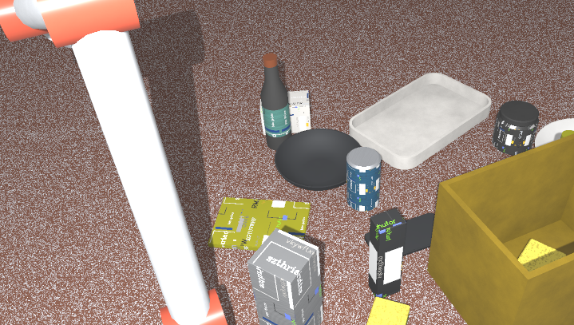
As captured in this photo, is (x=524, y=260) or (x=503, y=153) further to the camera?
(x=503, y=153)

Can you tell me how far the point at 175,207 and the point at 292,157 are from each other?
554 mm

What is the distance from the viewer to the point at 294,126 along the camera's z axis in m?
1.306

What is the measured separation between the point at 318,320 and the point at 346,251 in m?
0.165

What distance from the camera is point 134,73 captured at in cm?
60.6

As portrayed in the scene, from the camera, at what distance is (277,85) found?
117.4cm

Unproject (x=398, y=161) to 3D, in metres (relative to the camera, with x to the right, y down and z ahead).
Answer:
(0.240, -0.002, 1.184)

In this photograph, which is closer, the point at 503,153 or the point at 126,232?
the point at 126,232

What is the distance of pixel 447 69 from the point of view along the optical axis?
1.469 meters

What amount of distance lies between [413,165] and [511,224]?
0.262 m

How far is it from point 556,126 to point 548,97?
0.480 feet

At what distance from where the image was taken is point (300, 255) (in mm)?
799

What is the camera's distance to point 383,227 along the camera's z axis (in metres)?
0.841

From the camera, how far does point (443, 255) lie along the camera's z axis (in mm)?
913

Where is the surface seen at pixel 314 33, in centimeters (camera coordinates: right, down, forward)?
(8.2, -39.0, 167.1)

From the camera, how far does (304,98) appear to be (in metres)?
1.289

